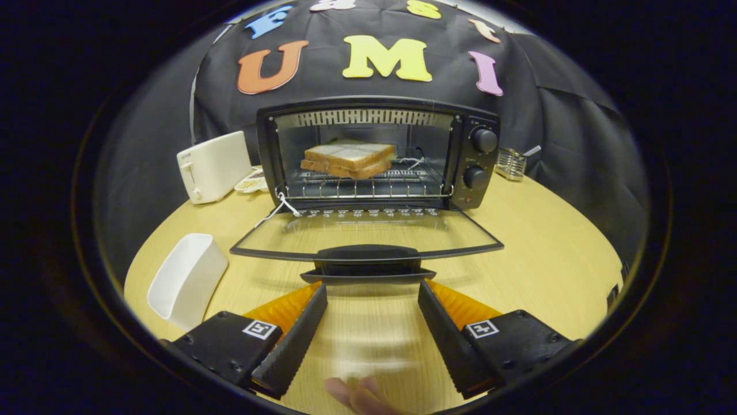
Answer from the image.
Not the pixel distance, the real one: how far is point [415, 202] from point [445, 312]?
19.8 centimeters.

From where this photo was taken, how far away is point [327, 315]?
13.3 centimeters.

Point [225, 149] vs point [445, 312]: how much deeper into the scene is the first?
21.6 centimeters.

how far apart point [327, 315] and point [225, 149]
44.4 centimeters.

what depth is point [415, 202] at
26.7 centimeters.

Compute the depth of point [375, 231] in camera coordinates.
24.9 centimeters.

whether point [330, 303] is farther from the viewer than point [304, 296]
Yes.

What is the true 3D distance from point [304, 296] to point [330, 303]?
4.3 centimeters.

